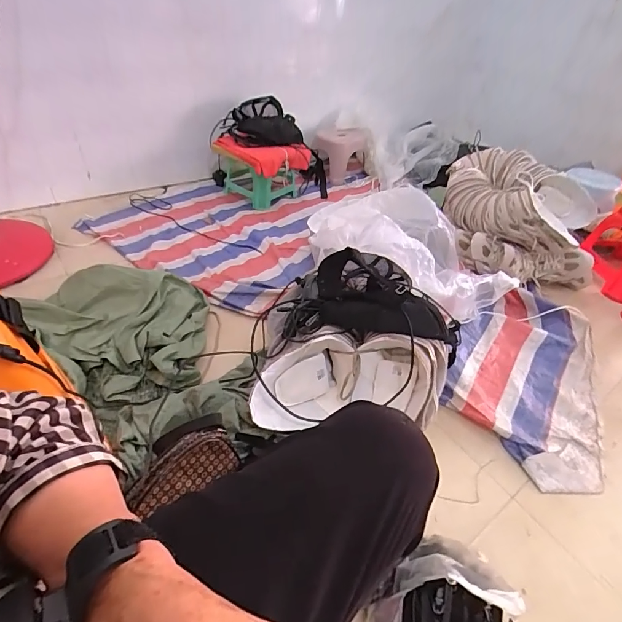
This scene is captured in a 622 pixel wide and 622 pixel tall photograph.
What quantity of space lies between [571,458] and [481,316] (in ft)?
1.563

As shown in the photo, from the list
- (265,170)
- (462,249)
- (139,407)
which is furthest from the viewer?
(265,170)

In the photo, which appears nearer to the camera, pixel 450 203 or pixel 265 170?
pixel 450 203

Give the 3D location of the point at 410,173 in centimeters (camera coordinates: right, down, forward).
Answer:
(53.7, -73.9, 203.1)

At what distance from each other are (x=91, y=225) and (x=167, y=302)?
0.743 meters

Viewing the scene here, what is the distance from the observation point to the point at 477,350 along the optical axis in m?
1.134

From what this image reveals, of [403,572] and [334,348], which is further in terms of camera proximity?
[334,348]

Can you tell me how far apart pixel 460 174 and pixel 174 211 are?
1.210m

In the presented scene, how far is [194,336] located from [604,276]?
1.455 m

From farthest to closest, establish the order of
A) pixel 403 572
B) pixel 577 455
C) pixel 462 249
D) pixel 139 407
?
1. pixel 462 249
2. pixel 577 455
3. pixel 139 407
4. pixel 403 572

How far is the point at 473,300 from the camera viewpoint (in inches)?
45.73

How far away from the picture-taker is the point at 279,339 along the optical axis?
3.018 feet

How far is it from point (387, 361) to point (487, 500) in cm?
35.3

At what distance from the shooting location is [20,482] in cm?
25.1

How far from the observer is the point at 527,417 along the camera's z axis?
956 mm

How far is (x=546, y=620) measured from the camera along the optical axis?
65.3 centimetres

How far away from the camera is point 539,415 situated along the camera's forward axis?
96.0 cm

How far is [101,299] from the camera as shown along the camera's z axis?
1.010m

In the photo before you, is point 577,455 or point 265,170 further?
point 265,170

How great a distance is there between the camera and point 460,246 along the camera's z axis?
4.482 feet

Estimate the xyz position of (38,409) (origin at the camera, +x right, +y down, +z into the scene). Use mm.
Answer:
(-211, 76, 292)

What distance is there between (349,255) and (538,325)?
0.735 metres

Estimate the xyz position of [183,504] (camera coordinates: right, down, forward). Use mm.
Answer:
(-116, 177, 344)
